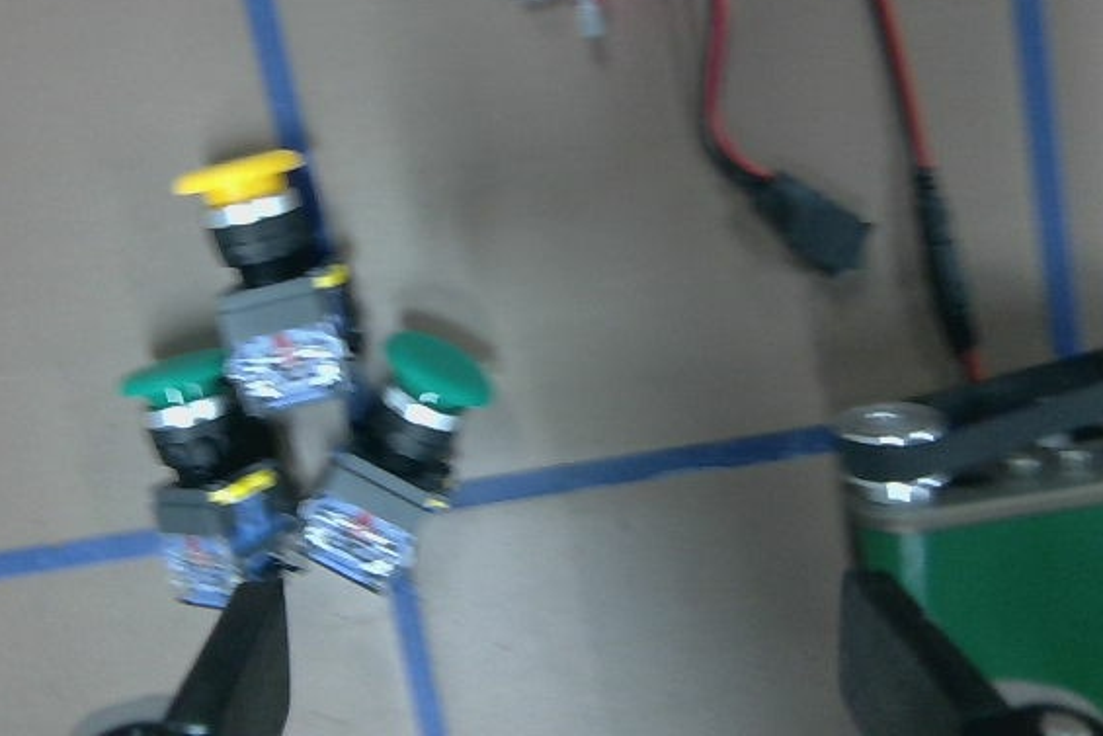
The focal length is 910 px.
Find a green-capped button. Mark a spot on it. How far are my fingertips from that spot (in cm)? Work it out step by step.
Where the fingertips would meet: at (555, 595), depth ≈ 16.0 cm
Green-capped button: at (444, 379), depth ≈ 27.8 cm
Forward = object depth − fingertip depth = 27.8 − 16.0 = 11.8 cm
Right of the fingertips ≈ -2.5 cm
Down from the fingertips ≈ -2.4 cm
Straight-line distance = √(forward² + right² + down²) = √(11.8² + (-2.5)² + (-2.4)²) = 12.3 cm
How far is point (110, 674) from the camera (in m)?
0.33
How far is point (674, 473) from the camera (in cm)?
31.5
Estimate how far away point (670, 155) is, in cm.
29.8
